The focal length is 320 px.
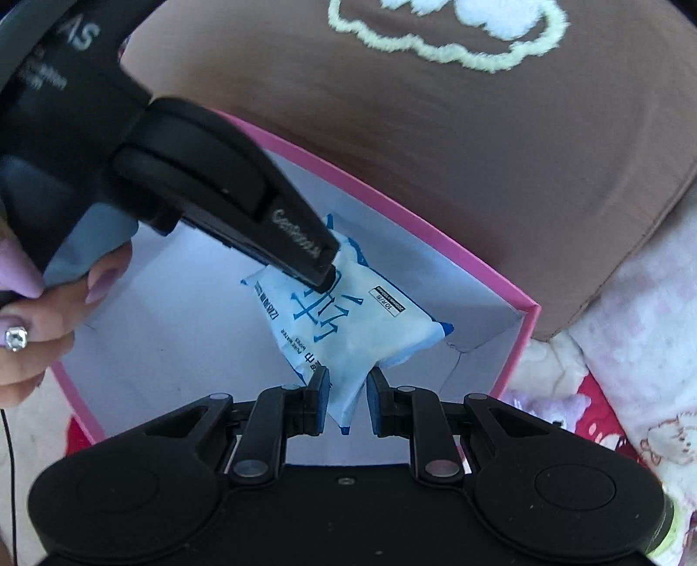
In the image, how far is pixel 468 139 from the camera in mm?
161

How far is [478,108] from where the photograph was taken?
0.481 feet

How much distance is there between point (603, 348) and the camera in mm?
222

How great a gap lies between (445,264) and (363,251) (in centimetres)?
6.4

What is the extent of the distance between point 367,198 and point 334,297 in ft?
0.227

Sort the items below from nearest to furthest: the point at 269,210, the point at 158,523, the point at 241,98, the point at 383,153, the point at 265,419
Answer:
1. the point at 158,523
2. the point at 265,419
3. the point at 269,210
4. the point at 383,153
5. the point at 241,98

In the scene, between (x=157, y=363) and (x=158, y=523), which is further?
(x=157, y=363)

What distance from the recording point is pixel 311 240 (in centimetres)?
12.3

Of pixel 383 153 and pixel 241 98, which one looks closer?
pixel 383 153

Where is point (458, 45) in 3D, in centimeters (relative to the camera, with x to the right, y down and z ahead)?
(6.2, -13.9, 12.9)

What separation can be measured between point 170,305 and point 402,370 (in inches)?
7.90

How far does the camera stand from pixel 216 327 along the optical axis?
0.249m

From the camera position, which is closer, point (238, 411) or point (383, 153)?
point (238, 411)

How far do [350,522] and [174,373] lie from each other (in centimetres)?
23.2

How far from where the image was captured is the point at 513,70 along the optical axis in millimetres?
122

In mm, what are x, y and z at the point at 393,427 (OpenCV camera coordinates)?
(14, 39, 92)

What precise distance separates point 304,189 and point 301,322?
0.106m

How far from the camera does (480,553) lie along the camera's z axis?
0.035 m

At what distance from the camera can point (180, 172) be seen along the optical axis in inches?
2.96

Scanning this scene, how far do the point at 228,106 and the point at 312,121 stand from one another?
0.088 meters

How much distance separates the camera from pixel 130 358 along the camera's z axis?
227 mm

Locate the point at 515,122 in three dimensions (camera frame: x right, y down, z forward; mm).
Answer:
(93, -97, 140)

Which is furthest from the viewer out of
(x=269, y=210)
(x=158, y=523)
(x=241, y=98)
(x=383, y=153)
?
(x=241, y=98)
